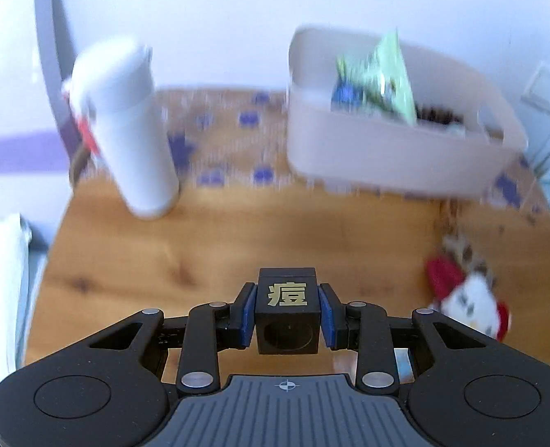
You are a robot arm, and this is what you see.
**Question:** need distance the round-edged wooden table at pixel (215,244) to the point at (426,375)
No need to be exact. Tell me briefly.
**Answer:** Somewhere around 29 centimetres.

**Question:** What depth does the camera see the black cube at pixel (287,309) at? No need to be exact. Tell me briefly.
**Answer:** About 12 centimetres from the camera.

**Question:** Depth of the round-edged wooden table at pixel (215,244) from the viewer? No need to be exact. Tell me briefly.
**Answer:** I'd estimate 33 centimetres.

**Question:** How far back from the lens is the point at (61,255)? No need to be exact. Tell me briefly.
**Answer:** The camera is 32 centimetres from the point at (61,255).

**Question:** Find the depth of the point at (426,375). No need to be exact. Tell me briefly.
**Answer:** 6 centimetres, roughly.

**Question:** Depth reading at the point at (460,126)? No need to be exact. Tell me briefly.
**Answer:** Depth: 34 centimetres.

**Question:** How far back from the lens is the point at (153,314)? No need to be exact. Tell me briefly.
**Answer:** I'd say 9 centimetres.

